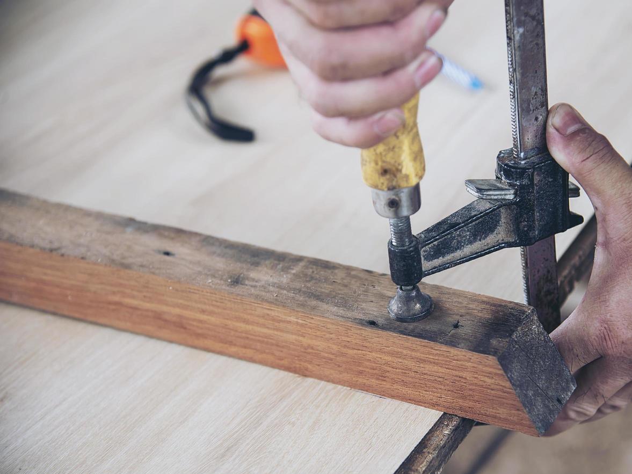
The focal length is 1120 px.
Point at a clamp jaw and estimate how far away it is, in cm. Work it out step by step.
Pixel: (493, 218)
Endpoints: (392, 273), (568, 177)
Apparent size = √((568 − 392)² + (273 − 177)²) = 200 px
Actual size ≈ 12.1 cm
Distance = focal length × actual size / apparent size = 1120 × 12.1 / 200 = 67.8 cm
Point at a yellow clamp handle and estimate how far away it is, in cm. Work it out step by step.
Pixel: (396, 156)
Endpoints: (378, 189), (418, 94)
Apparent size = √((418 − 378)² + (189 − 94)²) = 103 px
Actual size ≈ 5.7 cm
Distance = focal length × actual size / apparent size = 1120 × 5.7 / 103 = 62.0 cm
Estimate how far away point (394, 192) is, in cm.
62.7
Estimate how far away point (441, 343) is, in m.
0.660
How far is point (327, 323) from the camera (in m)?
0.691
